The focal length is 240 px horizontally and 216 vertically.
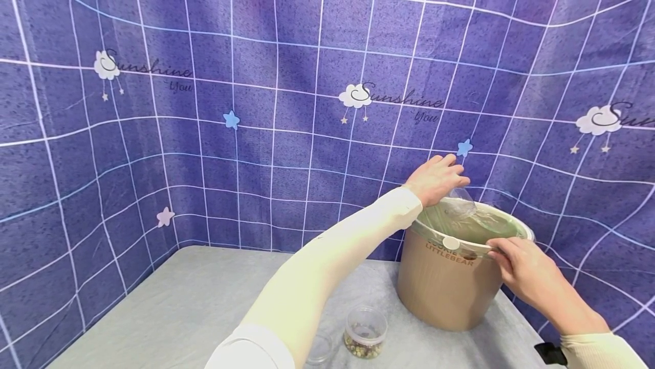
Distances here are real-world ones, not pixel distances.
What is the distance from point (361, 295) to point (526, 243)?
1.354ft

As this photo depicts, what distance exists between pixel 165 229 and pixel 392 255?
71.1 cm

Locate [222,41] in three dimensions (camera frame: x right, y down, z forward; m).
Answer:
(-0.256, -0.361, 0.559)

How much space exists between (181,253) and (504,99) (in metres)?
1.045

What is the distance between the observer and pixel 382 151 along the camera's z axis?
2.041ft

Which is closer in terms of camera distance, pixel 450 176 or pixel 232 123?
pixel 450 176

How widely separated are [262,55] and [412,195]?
1.635 feet

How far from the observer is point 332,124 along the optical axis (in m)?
0.619

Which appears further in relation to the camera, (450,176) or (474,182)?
(474,182)

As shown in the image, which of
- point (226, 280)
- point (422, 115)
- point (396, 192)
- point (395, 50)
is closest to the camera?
point (396, 192)

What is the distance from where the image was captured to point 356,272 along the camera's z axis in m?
0.749

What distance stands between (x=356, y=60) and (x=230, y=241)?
71.0 centimetres

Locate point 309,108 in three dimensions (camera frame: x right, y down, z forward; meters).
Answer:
(-0.063, -0.212, 0.618)

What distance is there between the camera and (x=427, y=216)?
66.3 cm

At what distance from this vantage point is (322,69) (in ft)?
1.828

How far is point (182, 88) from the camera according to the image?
61.9cm

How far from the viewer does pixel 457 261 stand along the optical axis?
0.485m

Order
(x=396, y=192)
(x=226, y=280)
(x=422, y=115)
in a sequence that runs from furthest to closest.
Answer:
(x=226, y=280) → (x=422, y=115) → (x=396, y=192)

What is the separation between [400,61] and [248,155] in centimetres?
45.5

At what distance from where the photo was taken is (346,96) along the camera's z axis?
1.890ft

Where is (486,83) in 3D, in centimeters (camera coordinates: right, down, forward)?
(36.1, -26.4, 57.5)

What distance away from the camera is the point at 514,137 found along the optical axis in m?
0.645

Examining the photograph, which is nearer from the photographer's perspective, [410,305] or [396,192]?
[396,192]
